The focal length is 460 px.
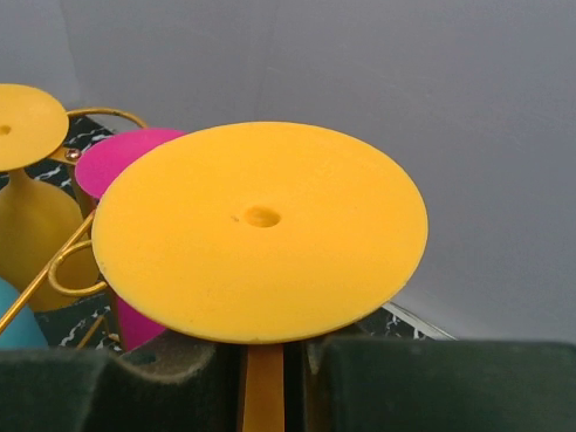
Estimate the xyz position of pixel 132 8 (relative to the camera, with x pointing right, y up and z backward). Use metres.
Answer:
(-0.229, 0.305, -0.680)

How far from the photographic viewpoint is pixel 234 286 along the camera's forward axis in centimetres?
8.8

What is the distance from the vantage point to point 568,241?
478 millimetres

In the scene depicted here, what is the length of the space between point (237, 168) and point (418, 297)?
0.56 metres

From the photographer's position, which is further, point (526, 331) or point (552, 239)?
point (526, 331)

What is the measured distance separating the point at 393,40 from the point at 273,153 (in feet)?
1.36

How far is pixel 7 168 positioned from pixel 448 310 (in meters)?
0.54

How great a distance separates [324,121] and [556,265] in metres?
0.32

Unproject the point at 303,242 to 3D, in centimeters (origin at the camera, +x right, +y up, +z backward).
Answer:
(0.3, -0.6, -9.8)

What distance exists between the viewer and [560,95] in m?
0.42

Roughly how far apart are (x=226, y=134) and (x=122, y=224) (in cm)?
4.2

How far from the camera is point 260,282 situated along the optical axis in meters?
0.09

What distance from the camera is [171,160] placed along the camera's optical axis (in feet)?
0.39

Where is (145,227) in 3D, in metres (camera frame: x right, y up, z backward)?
(-0.031, -0.003, -0.100)

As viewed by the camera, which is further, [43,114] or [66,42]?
[66,42]

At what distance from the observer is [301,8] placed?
52.9 cm

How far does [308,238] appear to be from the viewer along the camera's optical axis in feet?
0.32

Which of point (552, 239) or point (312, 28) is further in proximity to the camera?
point (312, 28)

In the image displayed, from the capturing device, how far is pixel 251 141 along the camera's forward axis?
0.414 ft

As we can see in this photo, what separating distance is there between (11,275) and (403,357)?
1.208 feet

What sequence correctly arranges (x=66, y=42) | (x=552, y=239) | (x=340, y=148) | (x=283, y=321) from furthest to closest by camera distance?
(x=66, y=42) > (x=552, y=239) > (x=340, y=148) > (x=283, y=321)

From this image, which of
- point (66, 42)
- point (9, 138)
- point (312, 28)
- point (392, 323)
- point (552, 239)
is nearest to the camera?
point (9, 138)

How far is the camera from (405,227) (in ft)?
0.33
